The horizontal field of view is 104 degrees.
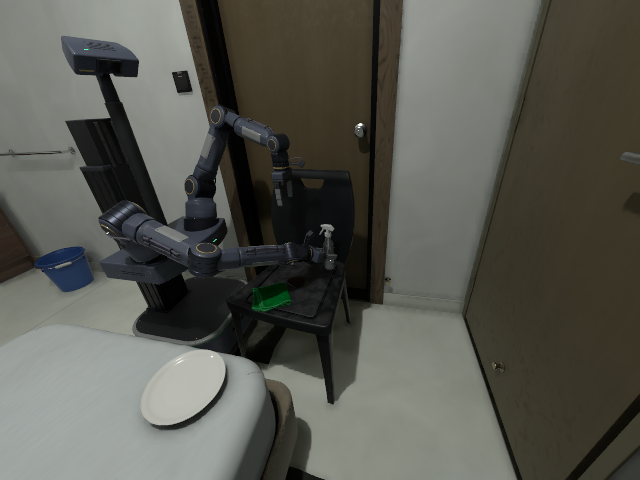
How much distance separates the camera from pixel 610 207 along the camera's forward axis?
0.543 metres

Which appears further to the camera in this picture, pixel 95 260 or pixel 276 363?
pixel 95 260

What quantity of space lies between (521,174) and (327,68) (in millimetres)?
926

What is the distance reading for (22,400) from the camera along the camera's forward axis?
0.658 meters

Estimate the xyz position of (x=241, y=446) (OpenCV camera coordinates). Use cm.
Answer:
(-17.2, 45.3, 55.4)

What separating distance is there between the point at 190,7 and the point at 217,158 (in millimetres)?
638

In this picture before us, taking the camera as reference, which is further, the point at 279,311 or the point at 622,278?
the point at 279,311

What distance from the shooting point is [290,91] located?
125.2cm

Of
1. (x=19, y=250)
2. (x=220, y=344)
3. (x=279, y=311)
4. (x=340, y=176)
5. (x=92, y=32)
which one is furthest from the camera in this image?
(x=19, y=250)

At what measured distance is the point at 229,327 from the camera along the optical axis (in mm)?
1214

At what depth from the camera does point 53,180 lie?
178.9 cm

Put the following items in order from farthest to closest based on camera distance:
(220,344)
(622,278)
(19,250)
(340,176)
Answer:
(19,250) > (220,344) > (340,176) > (622,278)

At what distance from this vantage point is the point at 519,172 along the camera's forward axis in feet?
3.038

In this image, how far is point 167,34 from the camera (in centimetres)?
116.6

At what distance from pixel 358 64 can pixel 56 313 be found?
7.895 ft

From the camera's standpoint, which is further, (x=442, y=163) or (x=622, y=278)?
(x=442, y=163)

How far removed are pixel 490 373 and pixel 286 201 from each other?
1.171 m

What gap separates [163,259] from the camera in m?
0.951

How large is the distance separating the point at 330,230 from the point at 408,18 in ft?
2.781

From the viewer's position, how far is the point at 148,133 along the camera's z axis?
1430 millimetres

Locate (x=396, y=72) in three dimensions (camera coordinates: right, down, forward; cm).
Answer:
(30.7, -67.3, 101.4)

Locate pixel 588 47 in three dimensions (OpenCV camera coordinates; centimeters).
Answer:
(67.1, -48.1, 63.1)

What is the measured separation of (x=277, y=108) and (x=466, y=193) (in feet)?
3.349
